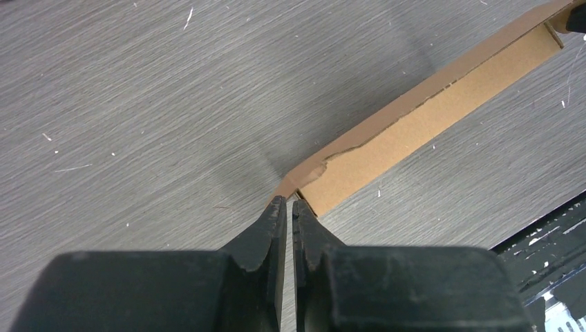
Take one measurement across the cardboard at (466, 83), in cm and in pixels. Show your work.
Physical span ≈ 19.3 cm
Edges: (300, 196), (562, 18)
Apparent span = √((562 - 300)² + (196 - 18)²) = 317 px
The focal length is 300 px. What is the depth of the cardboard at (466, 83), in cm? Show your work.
Depth = focal length · physical span / apparent span = 300 · 19.3 / 317 = 18.3 cm
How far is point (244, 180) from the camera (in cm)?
30.9
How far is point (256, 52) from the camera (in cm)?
31.2
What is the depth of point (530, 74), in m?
0.331
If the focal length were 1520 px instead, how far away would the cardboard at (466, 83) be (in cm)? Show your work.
Depth = focal length · physical span / apparent span = 1520 · 19.3 / 317 = 92.5 cm
